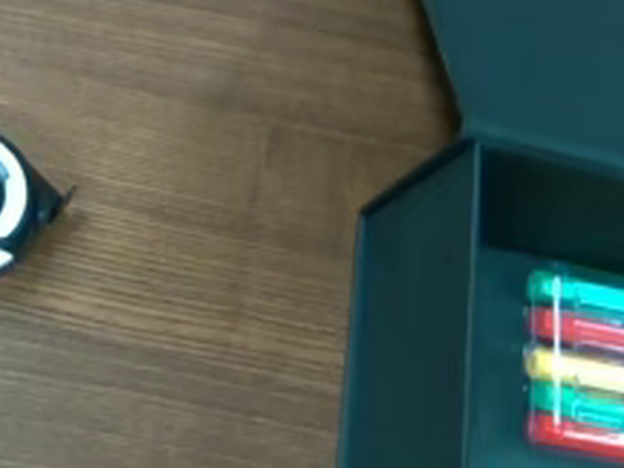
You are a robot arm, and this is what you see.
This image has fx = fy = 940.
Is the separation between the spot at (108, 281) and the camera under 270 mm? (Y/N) N
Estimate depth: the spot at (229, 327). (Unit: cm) 35.6
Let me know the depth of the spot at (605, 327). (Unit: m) 0.398
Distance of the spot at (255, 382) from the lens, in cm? 35.4
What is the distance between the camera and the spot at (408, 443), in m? 0.311
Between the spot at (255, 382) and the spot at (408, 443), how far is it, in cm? 6.7
